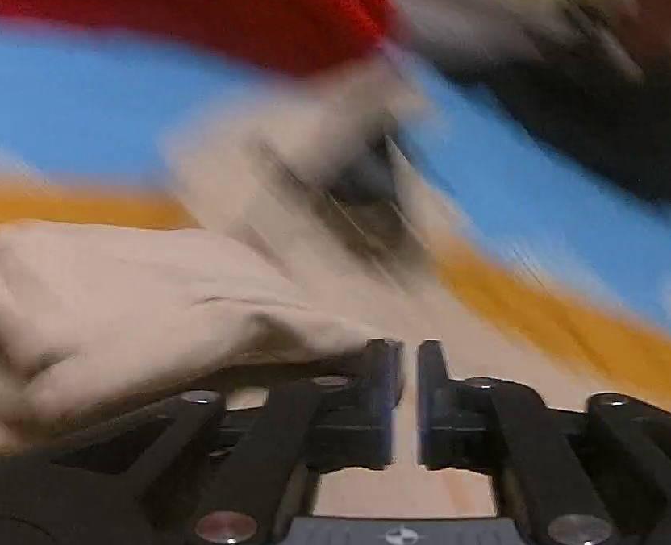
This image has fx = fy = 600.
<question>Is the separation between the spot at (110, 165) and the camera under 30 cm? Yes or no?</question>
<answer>No.</answer>
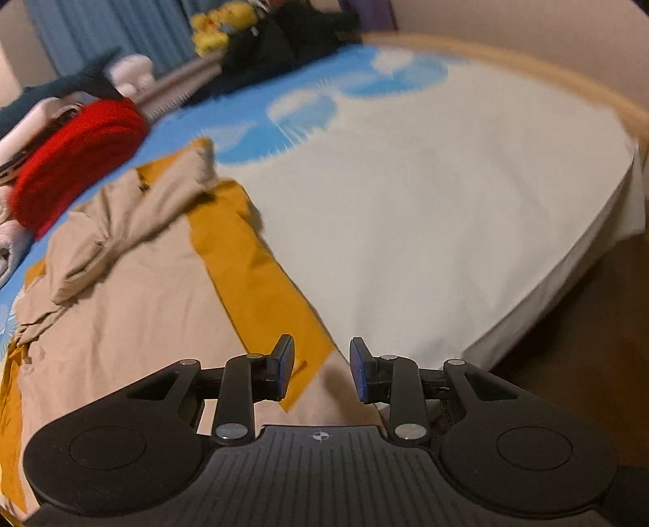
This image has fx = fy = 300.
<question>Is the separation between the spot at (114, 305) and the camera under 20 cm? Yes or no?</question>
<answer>No.</answer>
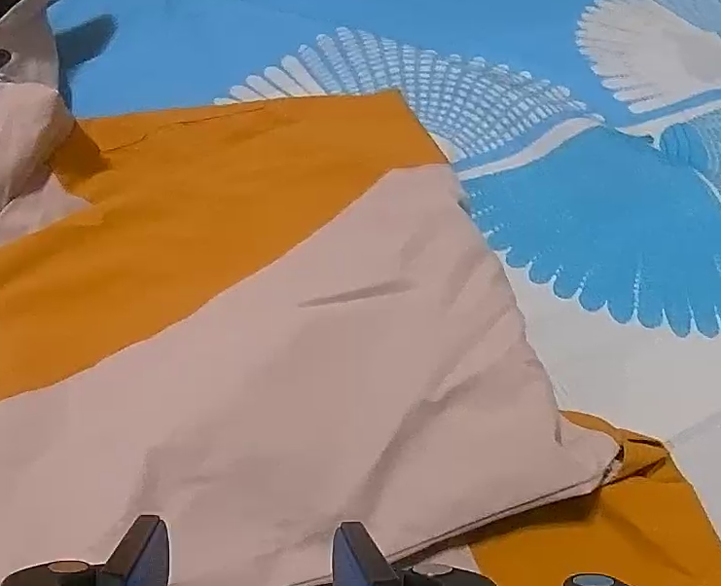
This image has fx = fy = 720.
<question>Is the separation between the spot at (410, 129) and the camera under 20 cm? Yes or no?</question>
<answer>No.</answer>
